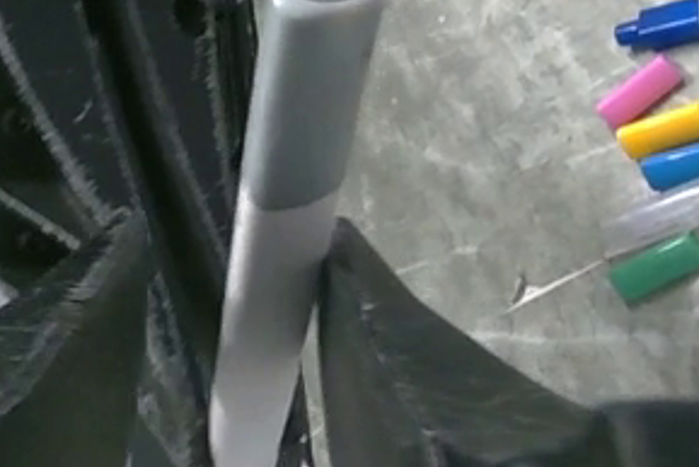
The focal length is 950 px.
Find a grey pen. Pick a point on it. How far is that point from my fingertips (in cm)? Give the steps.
Where the fingertips would meet: pixel (228, 236), depth ≈ 14.9 cm
Grey pen: pixel (322, 15), depth ≈ 10.0 cm
Forward = object depth − fingertip depth = 10.0 − 14.9 = -4.9 cm
Right of the fingertips ≈ 1.2 cm
Down from the fingertips ≈ -2.9 cm
Distance = √(forward² + right² + down²) = √((-4.9)² + 1.2² + (-2.9)²) = 5.8 cm
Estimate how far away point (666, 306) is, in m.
0.311
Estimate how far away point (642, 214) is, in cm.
32.2
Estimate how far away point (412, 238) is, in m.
0.407
